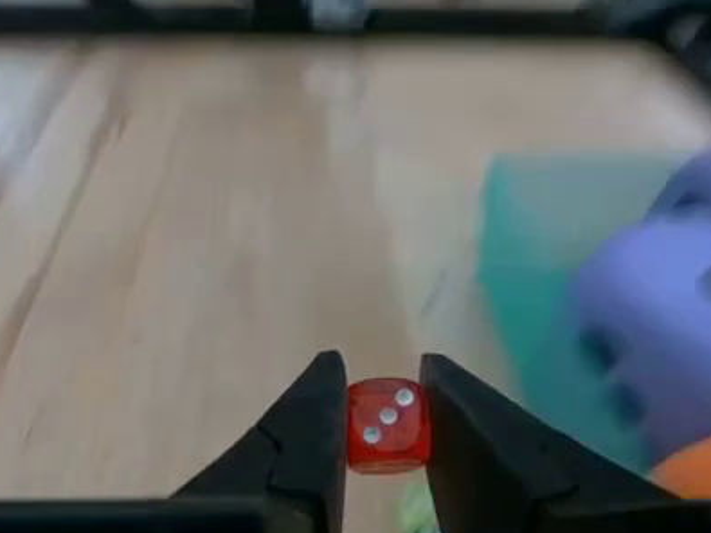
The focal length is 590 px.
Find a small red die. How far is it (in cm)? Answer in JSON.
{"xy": [389, 440], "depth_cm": 10.0}
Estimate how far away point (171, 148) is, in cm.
40.4
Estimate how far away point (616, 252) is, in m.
0.207
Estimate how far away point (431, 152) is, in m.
0.409
